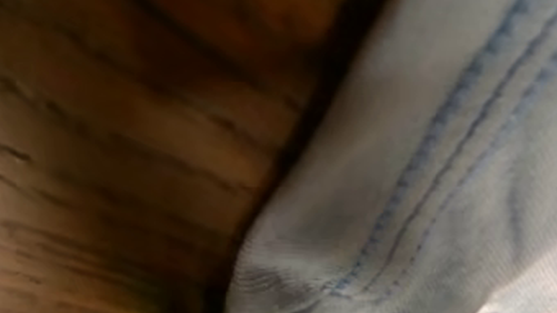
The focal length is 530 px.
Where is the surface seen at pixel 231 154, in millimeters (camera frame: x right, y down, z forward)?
(-6, 0, 66)

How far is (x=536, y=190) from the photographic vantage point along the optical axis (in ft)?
0.253

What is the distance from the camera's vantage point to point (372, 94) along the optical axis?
61 mm

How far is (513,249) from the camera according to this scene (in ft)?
0.284

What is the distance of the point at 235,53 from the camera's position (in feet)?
0.185

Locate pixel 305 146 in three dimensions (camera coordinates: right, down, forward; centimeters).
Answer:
(0.4, -0.1, 6.7)

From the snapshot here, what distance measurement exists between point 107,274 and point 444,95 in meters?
0.054

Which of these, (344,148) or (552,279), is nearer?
(344,148)

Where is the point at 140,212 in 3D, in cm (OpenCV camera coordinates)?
(-1.8, 0.7, 7.1)

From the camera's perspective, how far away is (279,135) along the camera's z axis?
6.5 cm

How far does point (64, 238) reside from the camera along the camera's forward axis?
7.3cm

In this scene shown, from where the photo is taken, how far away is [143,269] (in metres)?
0.080

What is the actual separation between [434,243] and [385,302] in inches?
0.66

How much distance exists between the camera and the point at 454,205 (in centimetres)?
7.7

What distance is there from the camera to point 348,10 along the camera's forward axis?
0.054 meters

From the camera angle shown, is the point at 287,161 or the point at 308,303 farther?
the point at 308,303

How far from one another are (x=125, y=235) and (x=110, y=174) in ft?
0.038

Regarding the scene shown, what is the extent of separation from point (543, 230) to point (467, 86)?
37mm

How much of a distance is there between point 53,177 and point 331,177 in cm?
3.4

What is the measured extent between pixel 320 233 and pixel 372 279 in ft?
0.055

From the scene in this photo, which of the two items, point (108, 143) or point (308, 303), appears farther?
point (308, 303)
